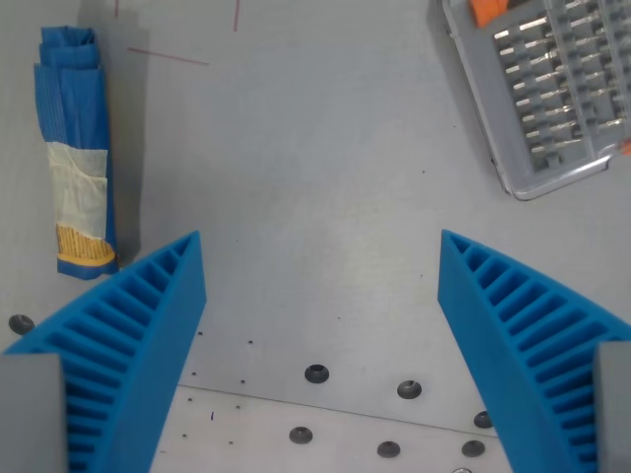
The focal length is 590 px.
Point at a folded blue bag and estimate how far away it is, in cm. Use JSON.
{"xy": [74, 148], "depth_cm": 32.8}
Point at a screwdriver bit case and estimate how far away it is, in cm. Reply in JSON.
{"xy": [552, 89], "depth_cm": 33.1}
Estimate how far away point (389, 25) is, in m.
0.33
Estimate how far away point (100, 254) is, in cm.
36.5
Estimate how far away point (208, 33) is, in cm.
33.4
